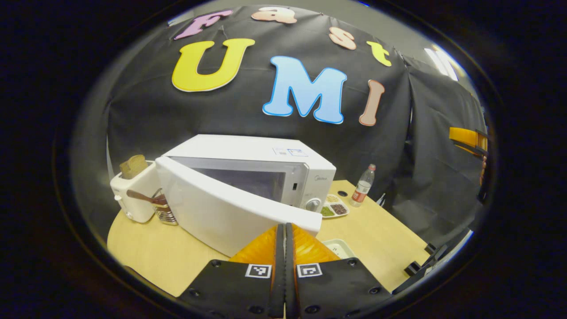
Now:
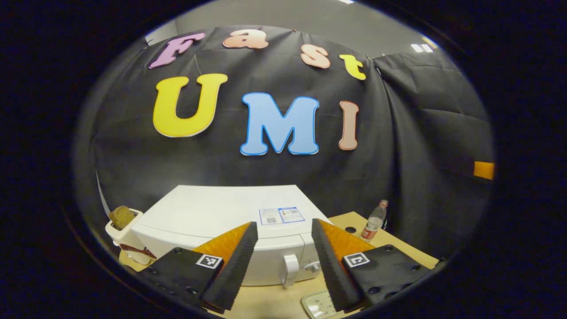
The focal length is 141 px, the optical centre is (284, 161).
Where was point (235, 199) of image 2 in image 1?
[257, 150]
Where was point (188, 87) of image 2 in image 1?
[213, 49]
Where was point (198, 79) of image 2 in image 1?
[224, 42]
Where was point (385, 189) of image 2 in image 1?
[391, 170]
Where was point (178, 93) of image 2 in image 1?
[202, 53]
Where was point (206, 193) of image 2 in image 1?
[225, 144]
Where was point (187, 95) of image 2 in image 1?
[210, 56]
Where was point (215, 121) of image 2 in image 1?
[238, 79]
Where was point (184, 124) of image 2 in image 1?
[205, 80]
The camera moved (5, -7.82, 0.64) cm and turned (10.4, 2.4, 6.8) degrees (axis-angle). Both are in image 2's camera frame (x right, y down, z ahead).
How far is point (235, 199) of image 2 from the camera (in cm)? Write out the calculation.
Match in image 1: (257, 150)
Lens distortion: too large to triangulate
Depth by eye ≈ 37.9 cm
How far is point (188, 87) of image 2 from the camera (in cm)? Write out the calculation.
Match in image 1: (213, 49)
Lens distortion: too large to triangulate
Depth by eye ≈ 46.3 cm
